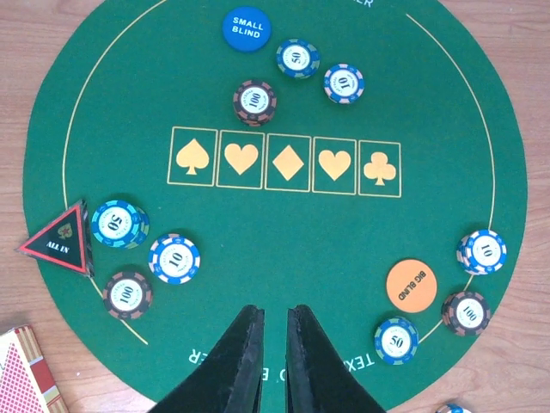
Checking: how far is the green mat @ (284, 231) from my camera right now? Report lengths in inches. Just the number.
=> 12.4
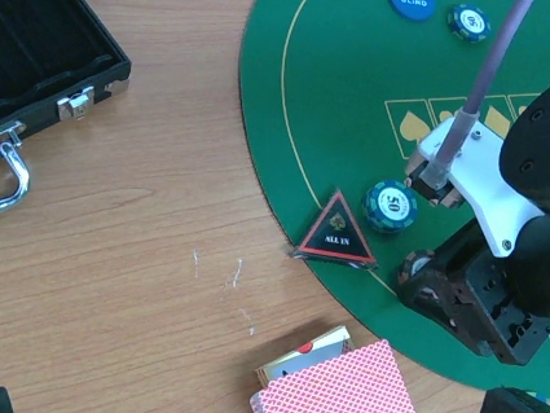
Checking: how far is the spot at pixel (298, 348) from my camera right now? Report lengths in inches. Just the number.
=> 12.8
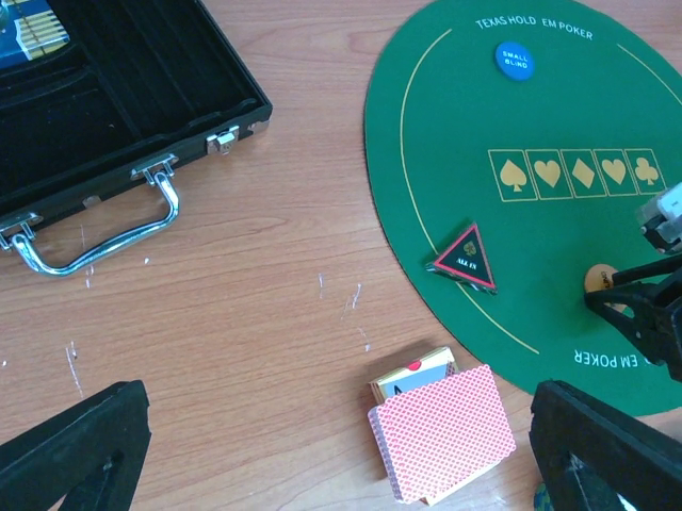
Checking: how far is the metal handle @ (114, 244) from my camera right now? Report lengths in inches. Just the number.
=> 11.2
